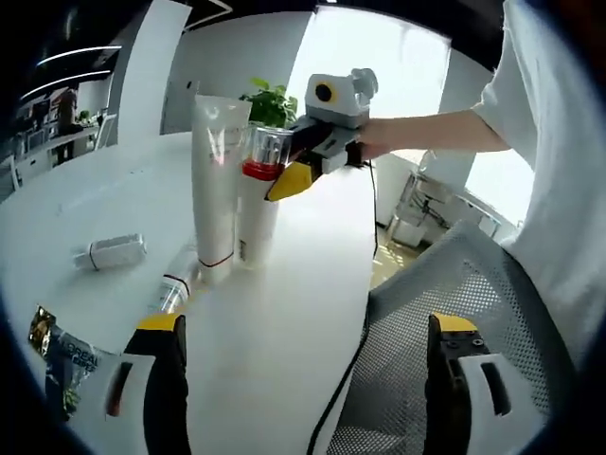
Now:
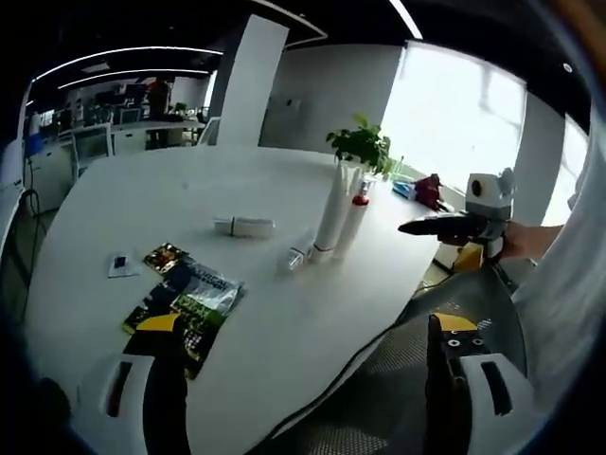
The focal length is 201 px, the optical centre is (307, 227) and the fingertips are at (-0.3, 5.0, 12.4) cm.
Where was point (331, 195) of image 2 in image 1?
[194, 169]
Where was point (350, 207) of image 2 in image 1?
[239, 183]
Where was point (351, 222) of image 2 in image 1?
[254, 209]
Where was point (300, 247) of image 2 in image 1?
[176, 271]
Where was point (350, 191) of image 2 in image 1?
[228, 154]
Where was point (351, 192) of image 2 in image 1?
[231, 157]
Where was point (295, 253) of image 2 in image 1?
[170, 284]
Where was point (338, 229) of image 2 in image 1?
[227, 225]
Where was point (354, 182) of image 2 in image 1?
[242, 141]
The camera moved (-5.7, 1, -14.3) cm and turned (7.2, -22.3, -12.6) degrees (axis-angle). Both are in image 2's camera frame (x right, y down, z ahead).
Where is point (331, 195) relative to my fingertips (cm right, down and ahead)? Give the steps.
In image 1: (194, 169)
Lens distortion: too large to triangulate
Depth: about 30.3 cm
Right of the camera: about 3.8 cm
Down from the camera: about -4.8 cm
From the fingertips = (right, down, depth) - fingertips = (3.8, -4.8, 30.3) - (-0.3, 5.0, 12.4) = (4.1, -9.8, 17.9) cm
Between the fingers? no
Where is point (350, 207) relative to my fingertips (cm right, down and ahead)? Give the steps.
In image 1: (239, 183)
Lens distortion: too large to triangulate
Depth: about 33.6 cm
Right of the camera: about 7.4 cm
Down from the camera: about -3.5 cm
From the fingertips = (right, down, depth) - fingertips = (7.4, -3.5, 33.6) - (-0.3, 5.0, 12.4) = (7.7, -8.5, 21.2) cm
Between the fingers? no
